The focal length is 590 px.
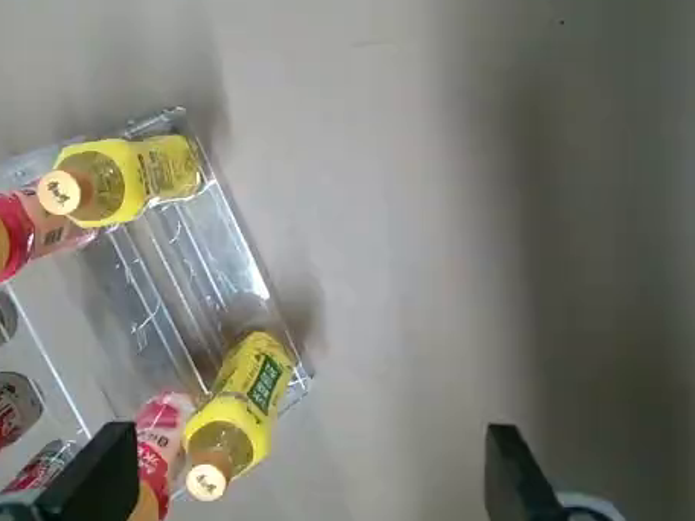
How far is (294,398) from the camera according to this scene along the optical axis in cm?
63.6

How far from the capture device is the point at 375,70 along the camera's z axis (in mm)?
557

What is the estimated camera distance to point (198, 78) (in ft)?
1.860

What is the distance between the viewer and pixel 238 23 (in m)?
0.553

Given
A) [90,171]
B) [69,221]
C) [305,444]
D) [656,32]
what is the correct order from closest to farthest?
[90,171] < [69,221] < [656,32] < [305,444]

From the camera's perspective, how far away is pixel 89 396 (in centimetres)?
64.4

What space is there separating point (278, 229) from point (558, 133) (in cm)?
28.9

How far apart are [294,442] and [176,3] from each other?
467 mm

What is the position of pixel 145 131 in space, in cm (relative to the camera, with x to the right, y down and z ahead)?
(-19.6, -12.5, 56.9)

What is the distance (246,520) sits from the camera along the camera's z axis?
0.678 metres

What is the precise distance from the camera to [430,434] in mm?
642

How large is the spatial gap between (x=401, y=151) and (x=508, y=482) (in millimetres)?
481

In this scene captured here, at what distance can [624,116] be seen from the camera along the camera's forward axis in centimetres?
55.5

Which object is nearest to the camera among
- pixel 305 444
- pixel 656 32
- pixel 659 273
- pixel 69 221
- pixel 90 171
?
pixel 90 171

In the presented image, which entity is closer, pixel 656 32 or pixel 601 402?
pixel 656 32

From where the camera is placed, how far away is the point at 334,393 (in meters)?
0.637

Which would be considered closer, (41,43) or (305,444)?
(41,43)

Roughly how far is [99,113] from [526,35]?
0.419 m

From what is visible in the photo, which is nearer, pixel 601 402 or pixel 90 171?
pixel 90 171

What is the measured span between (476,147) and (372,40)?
142 millimetres

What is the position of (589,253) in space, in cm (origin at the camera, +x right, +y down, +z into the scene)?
(24.0, -0.7, 58.7)

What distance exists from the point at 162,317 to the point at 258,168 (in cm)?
18.8

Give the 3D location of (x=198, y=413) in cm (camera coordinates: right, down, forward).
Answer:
(-11.7, 12.0, 46.9)
